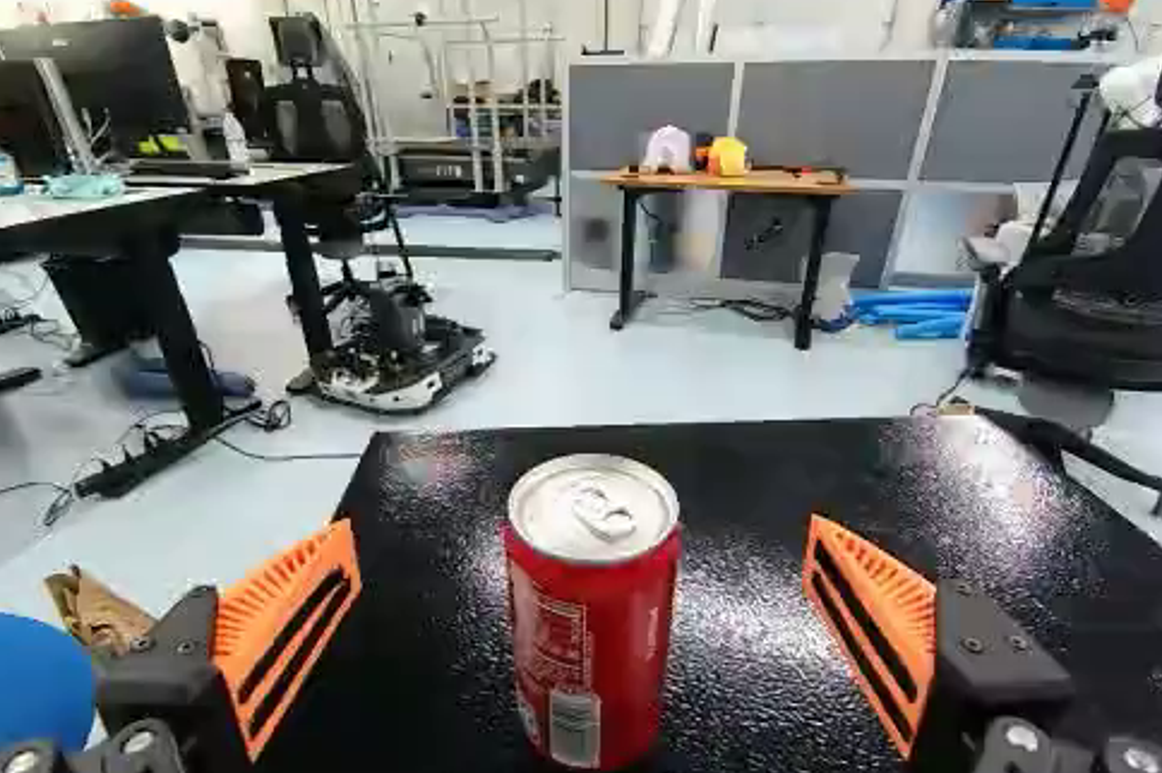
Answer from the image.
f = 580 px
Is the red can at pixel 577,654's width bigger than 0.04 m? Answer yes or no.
yes
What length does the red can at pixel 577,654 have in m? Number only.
0.113
